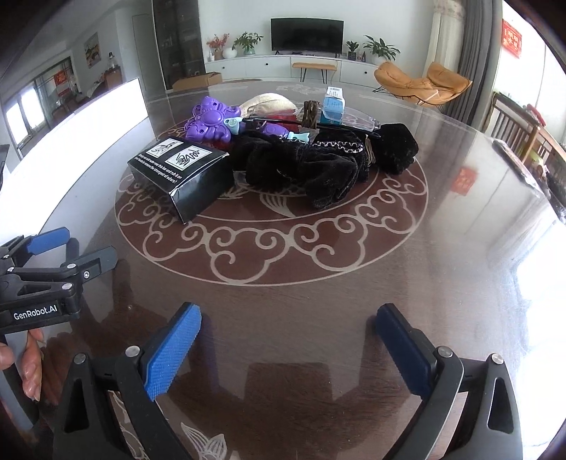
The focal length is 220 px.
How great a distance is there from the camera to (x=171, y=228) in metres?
0.144

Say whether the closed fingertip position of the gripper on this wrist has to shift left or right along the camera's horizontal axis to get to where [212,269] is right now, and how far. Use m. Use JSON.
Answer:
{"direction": "left", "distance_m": 0.045}

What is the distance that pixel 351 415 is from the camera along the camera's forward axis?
2.98 inches

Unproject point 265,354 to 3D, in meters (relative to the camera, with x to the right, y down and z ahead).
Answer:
(-0.010, 0.055, 0.096)

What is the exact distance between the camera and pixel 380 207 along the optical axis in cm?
15.4

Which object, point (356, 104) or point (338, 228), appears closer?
point (338, 228)

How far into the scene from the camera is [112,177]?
197 millimetres

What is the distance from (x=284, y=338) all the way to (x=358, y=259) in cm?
6.4

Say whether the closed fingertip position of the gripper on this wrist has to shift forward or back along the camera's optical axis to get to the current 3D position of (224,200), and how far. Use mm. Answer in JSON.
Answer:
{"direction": "forward", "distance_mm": 30}

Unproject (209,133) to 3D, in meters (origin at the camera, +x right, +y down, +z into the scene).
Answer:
(-0.071, -0.102, 0.175)

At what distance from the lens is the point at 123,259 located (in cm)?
12.8

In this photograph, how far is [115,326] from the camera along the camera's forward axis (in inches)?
3.87

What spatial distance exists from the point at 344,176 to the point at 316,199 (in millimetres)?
25

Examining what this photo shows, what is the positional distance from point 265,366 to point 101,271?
0.127 metres

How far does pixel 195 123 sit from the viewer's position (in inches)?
6.99

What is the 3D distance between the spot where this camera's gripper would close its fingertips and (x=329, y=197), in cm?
7.3

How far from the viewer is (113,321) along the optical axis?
10.0 cm

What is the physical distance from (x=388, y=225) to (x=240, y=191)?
11.4cm

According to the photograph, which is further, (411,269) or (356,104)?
(356,104)

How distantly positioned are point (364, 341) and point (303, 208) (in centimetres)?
9.6

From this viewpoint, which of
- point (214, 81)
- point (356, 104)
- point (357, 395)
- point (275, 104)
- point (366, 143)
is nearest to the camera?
point (357, 395)

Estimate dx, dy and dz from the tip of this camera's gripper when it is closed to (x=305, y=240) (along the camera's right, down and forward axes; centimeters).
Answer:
(1.1, -3.8, 0.7)

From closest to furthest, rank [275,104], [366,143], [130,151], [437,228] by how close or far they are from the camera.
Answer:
[437,228]
[366,143]
[275,104]
[130,151]

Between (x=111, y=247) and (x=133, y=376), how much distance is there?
113 millimetres

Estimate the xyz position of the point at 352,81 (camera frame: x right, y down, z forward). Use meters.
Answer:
(0.759, -1.854, 1.909)

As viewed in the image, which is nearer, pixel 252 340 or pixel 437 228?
pixel 252 340

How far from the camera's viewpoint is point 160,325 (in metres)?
0.102
